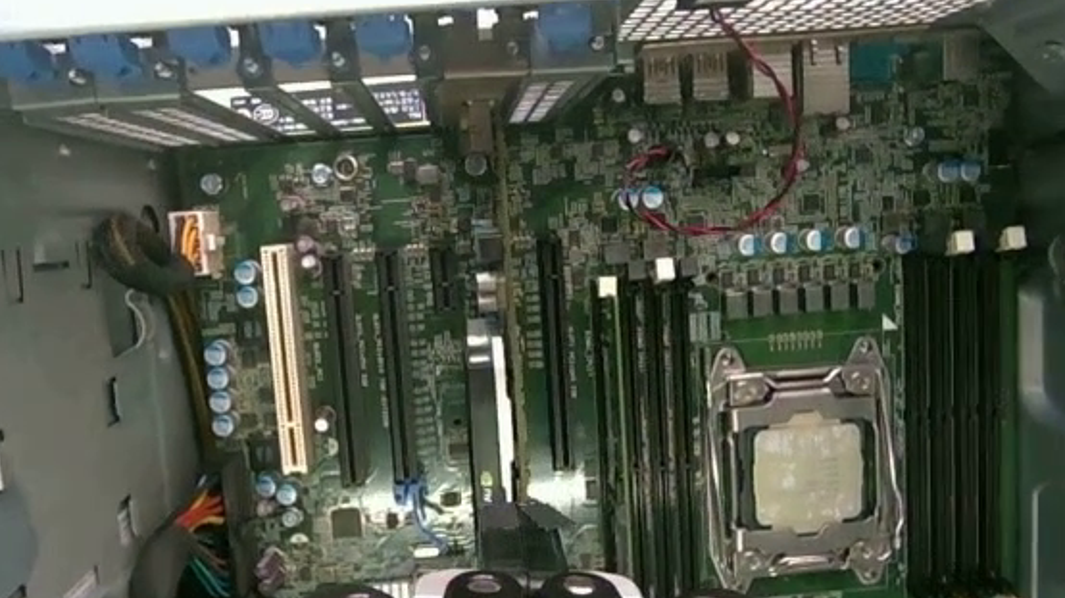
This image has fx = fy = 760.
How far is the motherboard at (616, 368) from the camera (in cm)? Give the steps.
Physical size ≈ 31.6 cm
Edge pixels: (207, 371), (1012, 367)
Size in the image = √((1012 - 207)² + (371 - 367)²) = 805 px
Distance from the camera = focal length · physical size / size in the image = 760 · 31.6 / 805 = 29.8 cm
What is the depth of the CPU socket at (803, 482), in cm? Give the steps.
Physical size ≈ 8.3 cm
Edge pixels: (798, 367), (808, 571)
Size in the image = √((808 - 798)² + (571 - 367)²) = 204 px
Distance from the camera = focal length · physical size / size in the image = 760 · 8.3 / 204 = 30.9 cm
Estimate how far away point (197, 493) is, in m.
0.266
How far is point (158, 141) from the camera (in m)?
0.254
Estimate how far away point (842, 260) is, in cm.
29.5
